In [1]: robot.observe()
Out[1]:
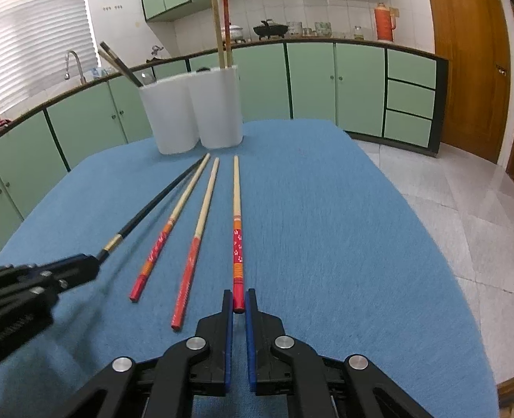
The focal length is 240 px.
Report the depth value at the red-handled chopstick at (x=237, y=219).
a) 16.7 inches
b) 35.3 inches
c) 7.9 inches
c
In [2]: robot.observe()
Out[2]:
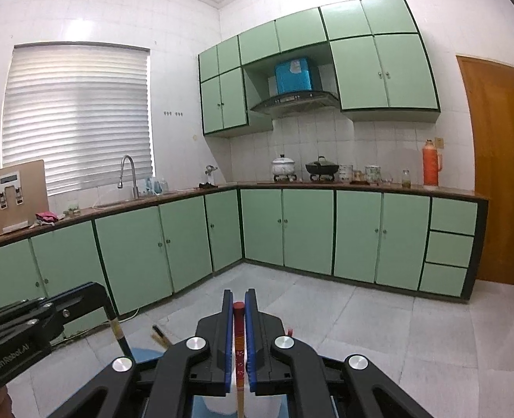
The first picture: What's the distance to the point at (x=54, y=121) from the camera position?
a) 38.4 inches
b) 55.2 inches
a
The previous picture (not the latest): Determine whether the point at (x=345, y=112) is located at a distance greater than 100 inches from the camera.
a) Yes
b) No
b
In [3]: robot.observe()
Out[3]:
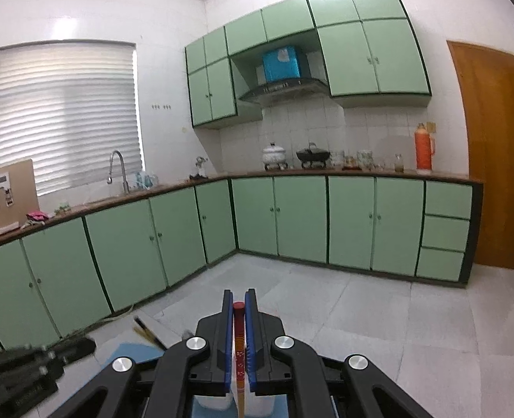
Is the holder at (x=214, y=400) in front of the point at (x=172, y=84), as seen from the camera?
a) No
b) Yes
b
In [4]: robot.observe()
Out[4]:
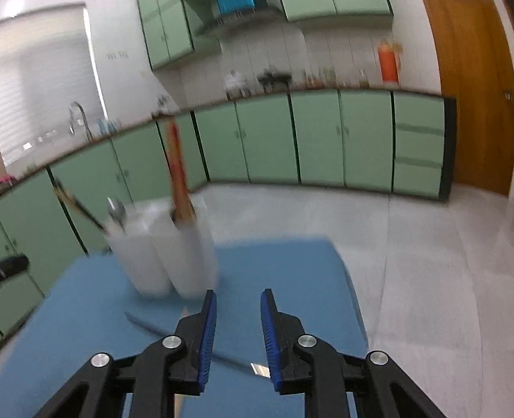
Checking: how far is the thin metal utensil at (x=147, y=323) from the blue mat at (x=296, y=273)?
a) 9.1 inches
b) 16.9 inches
a
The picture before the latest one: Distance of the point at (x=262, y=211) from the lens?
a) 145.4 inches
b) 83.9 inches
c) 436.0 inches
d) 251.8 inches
b
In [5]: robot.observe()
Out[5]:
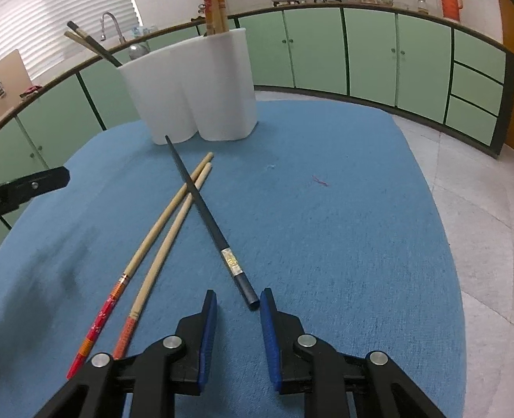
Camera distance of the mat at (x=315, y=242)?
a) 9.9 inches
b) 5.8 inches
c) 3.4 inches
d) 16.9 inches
b
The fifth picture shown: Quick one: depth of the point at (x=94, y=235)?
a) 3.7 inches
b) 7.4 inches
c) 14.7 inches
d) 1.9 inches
b
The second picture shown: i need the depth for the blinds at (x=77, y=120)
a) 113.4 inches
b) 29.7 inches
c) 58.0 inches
c
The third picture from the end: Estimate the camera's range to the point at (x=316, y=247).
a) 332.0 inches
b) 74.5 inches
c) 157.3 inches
b
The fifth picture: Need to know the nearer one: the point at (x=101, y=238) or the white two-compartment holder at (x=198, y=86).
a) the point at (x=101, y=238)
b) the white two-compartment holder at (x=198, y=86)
a
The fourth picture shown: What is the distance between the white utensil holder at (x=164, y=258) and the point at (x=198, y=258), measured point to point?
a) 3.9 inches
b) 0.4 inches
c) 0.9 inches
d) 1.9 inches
d
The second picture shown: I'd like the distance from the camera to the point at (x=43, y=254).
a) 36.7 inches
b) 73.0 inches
a
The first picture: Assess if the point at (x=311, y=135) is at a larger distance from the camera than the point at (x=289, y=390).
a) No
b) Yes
b
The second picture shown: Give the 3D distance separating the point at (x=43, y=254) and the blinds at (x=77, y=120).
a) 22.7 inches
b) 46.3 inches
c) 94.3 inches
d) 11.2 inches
b
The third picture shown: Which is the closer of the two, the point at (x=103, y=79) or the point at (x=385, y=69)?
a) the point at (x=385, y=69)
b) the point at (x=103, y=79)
a
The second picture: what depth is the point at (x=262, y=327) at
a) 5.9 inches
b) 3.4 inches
b
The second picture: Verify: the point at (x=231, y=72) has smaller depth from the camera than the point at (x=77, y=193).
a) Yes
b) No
b
